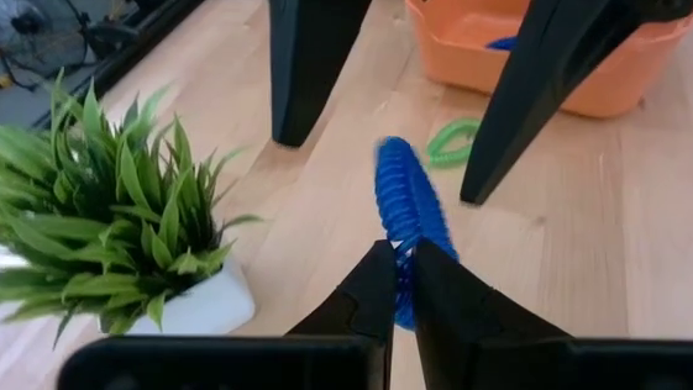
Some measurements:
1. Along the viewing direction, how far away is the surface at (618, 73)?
26 cm
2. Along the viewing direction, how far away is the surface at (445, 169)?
30 cm
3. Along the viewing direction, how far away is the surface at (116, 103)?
45 cm
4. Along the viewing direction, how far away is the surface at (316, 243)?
28 cm
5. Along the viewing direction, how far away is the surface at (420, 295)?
9 cm
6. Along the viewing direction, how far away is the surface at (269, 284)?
27 cm
